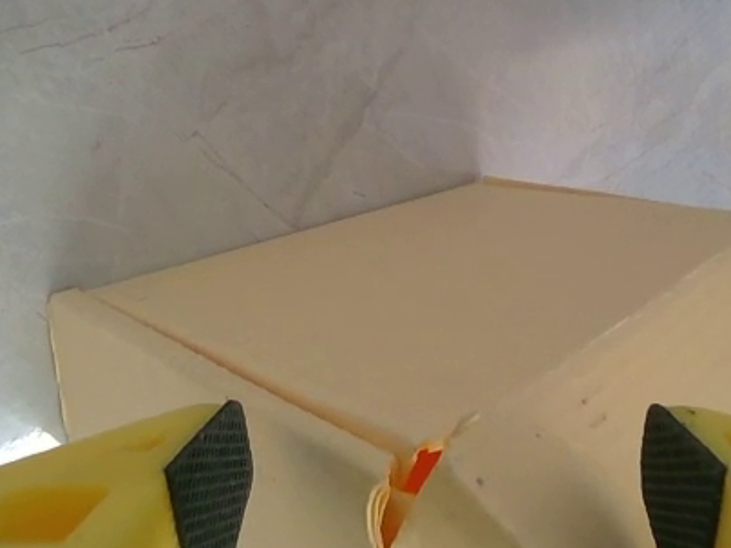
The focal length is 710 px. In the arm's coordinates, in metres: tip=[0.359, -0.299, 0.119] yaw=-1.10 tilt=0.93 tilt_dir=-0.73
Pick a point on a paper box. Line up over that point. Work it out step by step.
Paper box: at (467, 335)
Going straight down, the gripper lands at: (433, 438)
Gap right in the picture ~ 0.028 m
Gap up in the picture ~ 0.002 m
Picture right, in the arm's axes = (cos(yaw), sin(yaw)) = (cos(-1.10), sin(-1.10)) = (0.454, -0.891)
Picture up, in the arm's axes = (-sin(yaw), cos(yaw)) = (0.891, 0.454)
Move = gap right * picture right + gap up * picture up = 0.028 * (0.454, -0.891) + 0.002 * (0.891, 0.454) = (0.014, -0.024) m
New position = tip + move = (0.359, -0.299) + (0.014, -0.024) = (0.373, -0.323) m
Length of the move = sqrt(0.014**2 + (-0.024)**2) = 0.028 m
Already lined up (within 0.02 m)? 0.028 >= 0.02, so no
